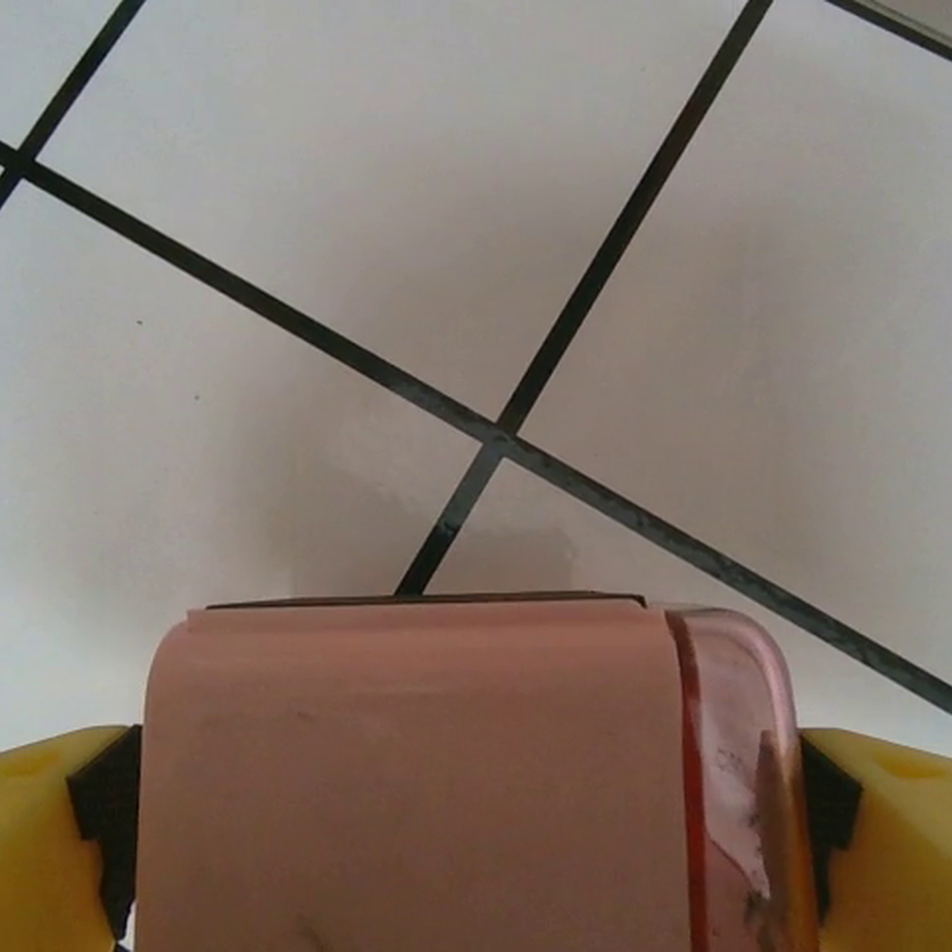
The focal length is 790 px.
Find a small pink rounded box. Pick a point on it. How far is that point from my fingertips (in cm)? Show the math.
Where the fingertips would meet: pixel (464, 766), depth ~ 9.4 cm
Small pink rounded box: pixel (415, 772), depth ~ 7.0 cm
Ahead = object depth - fingertip depth = 7.0 - 9.4 = -2.4 cm
Right of the fingertips ~ -0.5 cm
Down from the fingertips ~ -0.8 cm
Total distance = sqrt(ahead**2 + right**2 + down**2) = sqrt((-2.4)**2 + (-0.5)**2 + (-0.8)**2) = 2.6 cm
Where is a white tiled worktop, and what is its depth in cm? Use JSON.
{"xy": [415, 179], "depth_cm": 13.5}
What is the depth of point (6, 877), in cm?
6.6
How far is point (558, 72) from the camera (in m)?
0.137
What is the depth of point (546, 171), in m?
0.134
